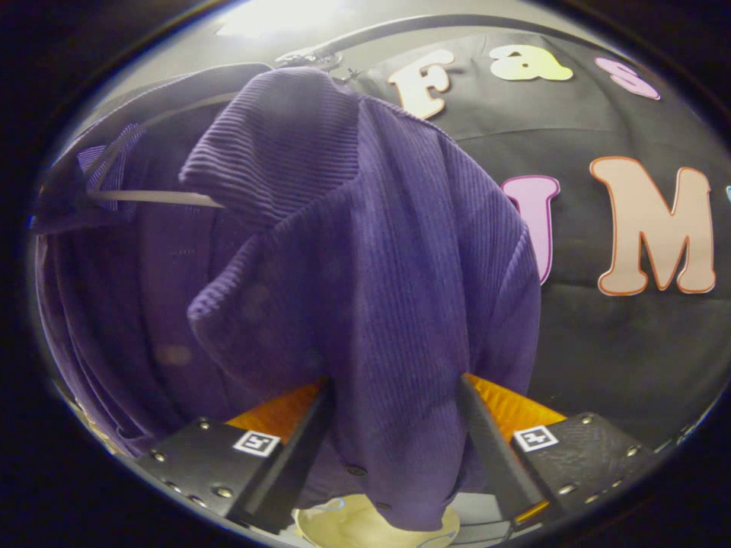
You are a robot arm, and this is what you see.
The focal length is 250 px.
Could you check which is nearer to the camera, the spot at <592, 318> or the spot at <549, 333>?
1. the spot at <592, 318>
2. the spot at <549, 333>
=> 1
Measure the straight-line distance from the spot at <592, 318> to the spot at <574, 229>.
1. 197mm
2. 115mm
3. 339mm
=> 1
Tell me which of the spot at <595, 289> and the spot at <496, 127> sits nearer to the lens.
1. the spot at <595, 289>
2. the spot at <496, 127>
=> 1
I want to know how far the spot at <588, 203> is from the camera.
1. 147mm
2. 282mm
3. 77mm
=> 2
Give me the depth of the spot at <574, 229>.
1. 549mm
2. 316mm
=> 2
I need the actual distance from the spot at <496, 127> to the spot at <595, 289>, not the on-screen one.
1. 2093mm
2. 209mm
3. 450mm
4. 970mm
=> 3
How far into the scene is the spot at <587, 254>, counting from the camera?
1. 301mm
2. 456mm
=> 1
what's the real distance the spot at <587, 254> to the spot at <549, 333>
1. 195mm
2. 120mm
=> 1
